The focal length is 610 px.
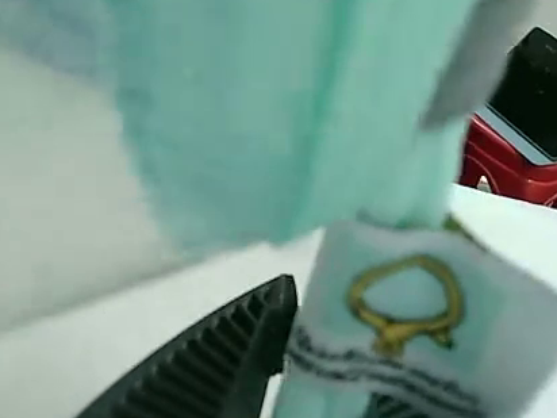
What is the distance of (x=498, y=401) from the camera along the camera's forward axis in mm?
89

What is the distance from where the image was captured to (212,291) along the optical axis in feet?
1.007

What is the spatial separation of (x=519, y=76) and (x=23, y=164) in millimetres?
1179

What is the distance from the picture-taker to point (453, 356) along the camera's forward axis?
0.294 feet

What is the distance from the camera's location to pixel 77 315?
0.280m

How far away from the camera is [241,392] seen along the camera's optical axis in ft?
0.339

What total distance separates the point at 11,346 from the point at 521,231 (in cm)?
31.4

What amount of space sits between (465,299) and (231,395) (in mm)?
40

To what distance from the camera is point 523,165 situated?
1148 millimetres

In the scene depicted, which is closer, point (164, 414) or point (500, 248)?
point (164, 414)

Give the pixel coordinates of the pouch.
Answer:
(285, 77)

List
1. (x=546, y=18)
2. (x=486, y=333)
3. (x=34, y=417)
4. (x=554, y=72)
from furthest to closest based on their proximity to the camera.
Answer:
1. (x=546, y=18)
2. (x=554, y=72)
3. (x=34, y=417)
4. (x=486, y=333)

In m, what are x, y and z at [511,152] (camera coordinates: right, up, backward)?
(0.458, 0.112, -1.166)

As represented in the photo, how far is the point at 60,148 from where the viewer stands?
0.368m

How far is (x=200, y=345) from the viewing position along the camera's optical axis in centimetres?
11.1

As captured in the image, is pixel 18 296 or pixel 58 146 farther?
pixel 58 146

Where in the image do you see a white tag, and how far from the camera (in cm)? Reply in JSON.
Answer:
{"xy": [422, 326], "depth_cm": 9.0}

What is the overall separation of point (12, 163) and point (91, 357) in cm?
13.8

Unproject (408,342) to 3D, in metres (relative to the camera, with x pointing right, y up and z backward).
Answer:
(0.020, -0.020, -0.092)
